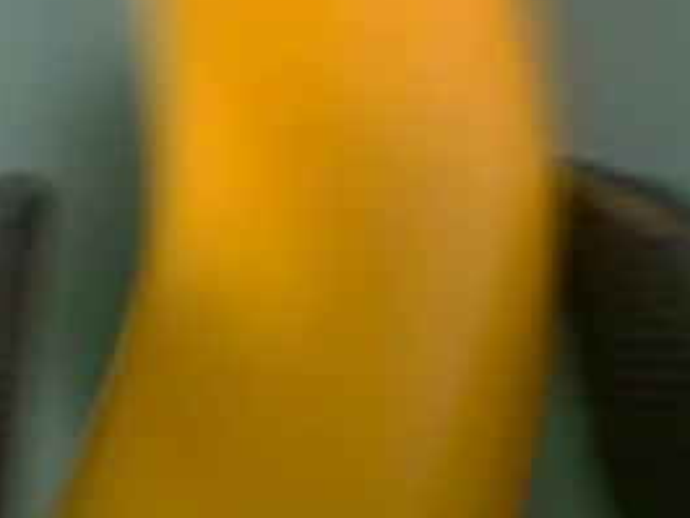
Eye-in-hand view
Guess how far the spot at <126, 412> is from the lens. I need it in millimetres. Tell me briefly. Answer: Seen from the camera, the spot at <126, 412> lies at a depth of 84 millimetres.
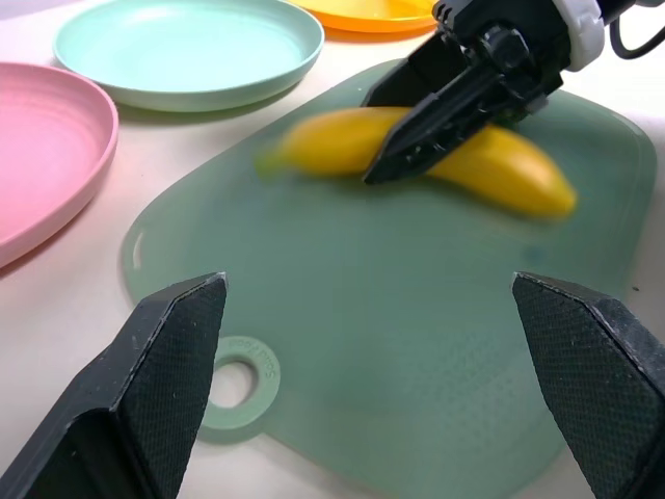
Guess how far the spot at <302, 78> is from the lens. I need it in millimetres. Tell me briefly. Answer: Seen from the camera, the spot at <302, 78> lies at a depth of 312 millimetres.
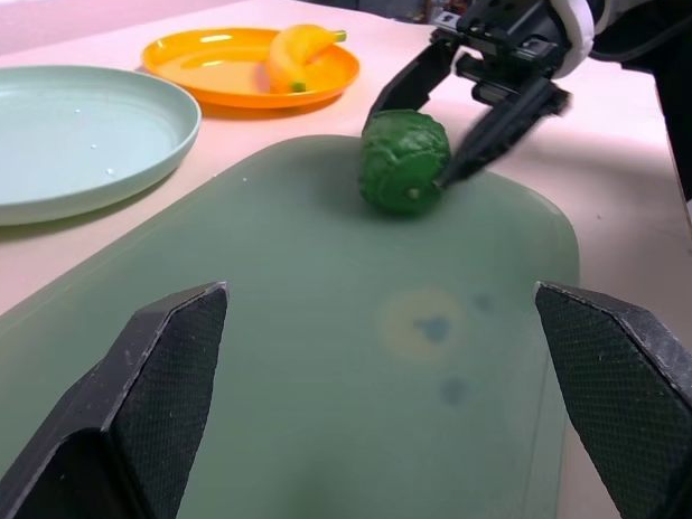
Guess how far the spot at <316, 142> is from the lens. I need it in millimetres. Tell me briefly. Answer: Seen from the camera, the spot at <316, 142> lies at a depth of 320 millimetres.
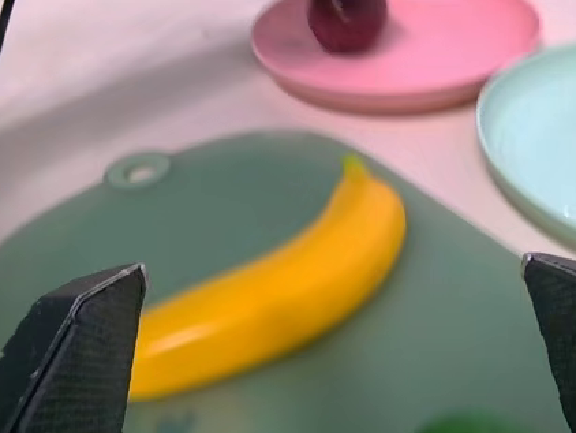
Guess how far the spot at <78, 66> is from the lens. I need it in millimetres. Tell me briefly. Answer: Seen from the camera, the spot at <78, 66> lies at a depth of 432 millimetres.
